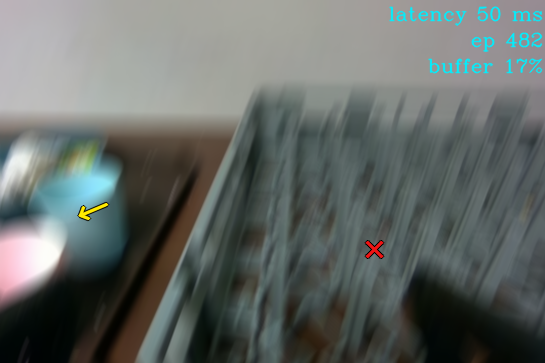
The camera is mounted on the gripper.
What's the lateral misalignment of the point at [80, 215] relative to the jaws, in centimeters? left: 13.3 cm
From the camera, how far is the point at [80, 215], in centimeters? roughly 28.0 cm
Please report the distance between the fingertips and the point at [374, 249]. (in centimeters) roughly 26.2 cm
